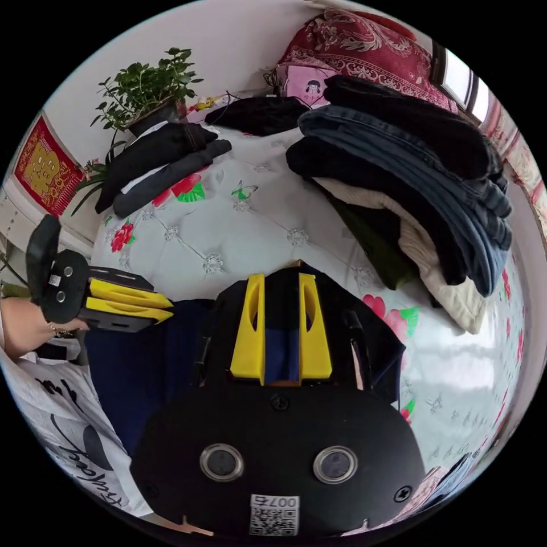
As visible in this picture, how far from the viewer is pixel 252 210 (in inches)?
10.80

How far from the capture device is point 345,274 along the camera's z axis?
9.04 inches

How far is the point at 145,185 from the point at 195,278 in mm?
321

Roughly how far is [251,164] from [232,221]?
0.578 feet

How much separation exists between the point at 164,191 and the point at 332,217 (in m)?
0.407

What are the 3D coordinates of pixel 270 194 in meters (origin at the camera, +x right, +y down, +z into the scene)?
(-0.006, -0.165, 0.285)

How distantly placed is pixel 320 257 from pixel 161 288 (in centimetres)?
27.2

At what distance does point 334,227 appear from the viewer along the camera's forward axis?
0.256 m

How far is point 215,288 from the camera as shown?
0.233 m

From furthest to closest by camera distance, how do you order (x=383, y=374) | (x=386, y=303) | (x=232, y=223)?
(x=232, y=223)
(x=386, y=303)
(x=383, y=374)

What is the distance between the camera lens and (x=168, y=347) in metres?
0.191

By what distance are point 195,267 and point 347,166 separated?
0.939ft

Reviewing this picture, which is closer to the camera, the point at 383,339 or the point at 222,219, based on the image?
the point at 383,339

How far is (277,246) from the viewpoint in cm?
24.9

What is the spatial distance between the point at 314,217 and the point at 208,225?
0.191 meters

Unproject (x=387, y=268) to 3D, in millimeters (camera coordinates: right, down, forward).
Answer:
(176, -17, 212)

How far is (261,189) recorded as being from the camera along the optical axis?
291mm

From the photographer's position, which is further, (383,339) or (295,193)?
(295,193)

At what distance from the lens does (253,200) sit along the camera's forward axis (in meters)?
0.283

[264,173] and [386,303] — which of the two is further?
[264,173]

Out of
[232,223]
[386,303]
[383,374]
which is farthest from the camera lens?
[232,223]

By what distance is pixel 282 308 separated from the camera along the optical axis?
0.677 feet

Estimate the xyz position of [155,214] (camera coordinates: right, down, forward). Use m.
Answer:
(-0.275, -0.152, 0.294)
